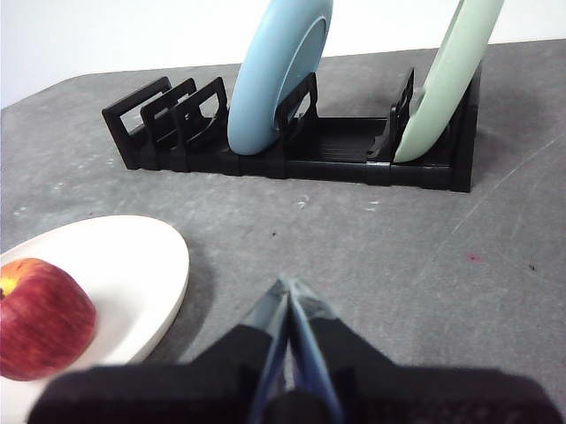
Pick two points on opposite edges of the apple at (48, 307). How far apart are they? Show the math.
Actual span ≈ 6.9 cm
Opposite edges: (48, 262), (48, 374)
Span in pixels = 374 - 262 = 112 px
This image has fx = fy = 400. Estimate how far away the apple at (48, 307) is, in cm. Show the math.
Distance = focal length × actual span / span in pixels = 400 × 6.9 / 112 = 24.6 cm
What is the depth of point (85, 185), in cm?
48.4
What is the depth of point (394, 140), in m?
0.378
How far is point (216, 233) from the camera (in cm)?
36.3
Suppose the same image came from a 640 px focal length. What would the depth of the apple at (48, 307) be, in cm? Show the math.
Distance = focal length × actual span / span in pixels = 640 × 6.9 / 112 = 39.4 cm
